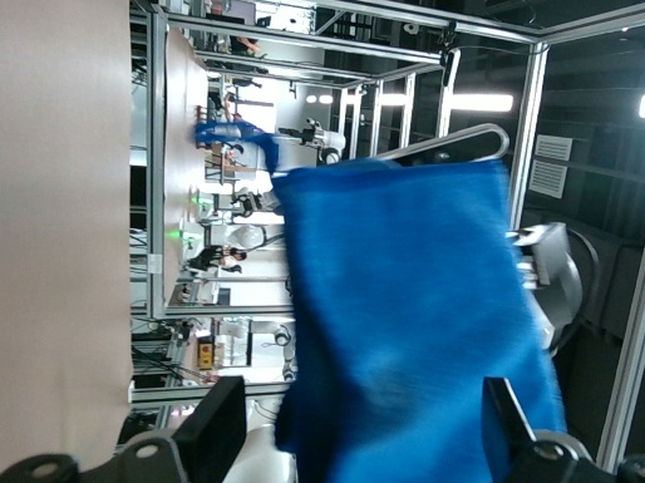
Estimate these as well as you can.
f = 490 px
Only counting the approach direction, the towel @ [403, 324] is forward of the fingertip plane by 2.8 centimeters.
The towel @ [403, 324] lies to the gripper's right.
